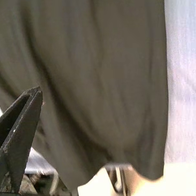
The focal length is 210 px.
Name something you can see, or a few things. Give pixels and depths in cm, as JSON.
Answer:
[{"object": "garment", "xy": [90, 83], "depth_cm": 20.1}]

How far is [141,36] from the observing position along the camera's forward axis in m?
0.175

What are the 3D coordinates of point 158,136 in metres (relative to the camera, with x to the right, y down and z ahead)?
(0.065, 0.042, 0.222)

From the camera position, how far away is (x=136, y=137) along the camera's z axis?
227 millimetres

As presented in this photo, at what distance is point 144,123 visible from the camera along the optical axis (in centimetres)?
21.8

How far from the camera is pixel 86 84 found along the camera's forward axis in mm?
203

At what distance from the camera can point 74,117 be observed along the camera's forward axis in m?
0.226

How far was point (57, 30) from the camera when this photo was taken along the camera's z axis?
0.183m

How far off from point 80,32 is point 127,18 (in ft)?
0.133

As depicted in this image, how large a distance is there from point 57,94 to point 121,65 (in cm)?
7.2

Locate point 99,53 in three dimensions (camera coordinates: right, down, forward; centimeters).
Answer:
(0.2, -3.9, 18.5)

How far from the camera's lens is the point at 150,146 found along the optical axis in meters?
0.230

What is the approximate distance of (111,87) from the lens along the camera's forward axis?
0.199m

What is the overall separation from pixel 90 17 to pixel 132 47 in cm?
4.2
